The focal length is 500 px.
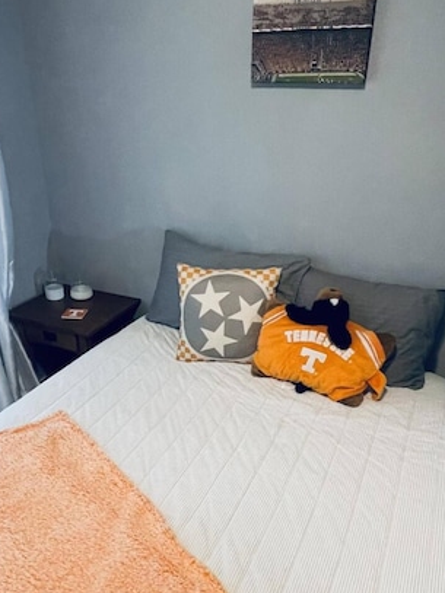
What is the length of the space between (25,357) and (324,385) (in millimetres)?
1403

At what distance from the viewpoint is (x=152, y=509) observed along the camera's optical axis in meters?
1.16

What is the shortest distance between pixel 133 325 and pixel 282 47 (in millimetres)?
1195

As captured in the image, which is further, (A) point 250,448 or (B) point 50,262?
(B) point 50,262

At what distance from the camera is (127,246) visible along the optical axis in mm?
2475

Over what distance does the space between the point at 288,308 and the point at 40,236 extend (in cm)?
138

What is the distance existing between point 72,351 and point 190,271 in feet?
2.32

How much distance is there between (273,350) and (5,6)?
1.82 m

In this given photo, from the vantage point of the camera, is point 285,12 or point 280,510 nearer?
point 280,510

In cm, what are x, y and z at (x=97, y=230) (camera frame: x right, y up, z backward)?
(-61, 29, -251)

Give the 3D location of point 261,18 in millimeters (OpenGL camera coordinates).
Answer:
(133, 934, -1941)

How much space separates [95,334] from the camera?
2233 mm

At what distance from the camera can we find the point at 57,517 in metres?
1.13

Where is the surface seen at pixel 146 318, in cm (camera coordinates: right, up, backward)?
(-34, -12, -224)

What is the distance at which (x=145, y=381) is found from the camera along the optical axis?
70.0 inches

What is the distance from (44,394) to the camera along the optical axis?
5.50 ft

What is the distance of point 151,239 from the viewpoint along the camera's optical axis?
241 cm

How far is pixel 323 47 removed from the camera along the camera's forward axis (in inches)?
74.3

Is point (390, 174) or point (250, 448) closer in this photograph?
point (250, 448)

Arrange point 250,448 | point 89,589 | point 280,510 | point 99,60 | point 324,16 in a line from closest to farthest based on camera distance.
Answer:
point 89,589
point 280,510
point 250,448
point 324,16
point 99,60

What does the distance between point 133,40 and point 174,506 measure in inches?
71.9

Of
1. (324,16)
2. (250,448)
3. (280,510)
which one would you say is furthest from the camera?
(324,16)

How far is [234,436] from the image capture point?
147 centimetres
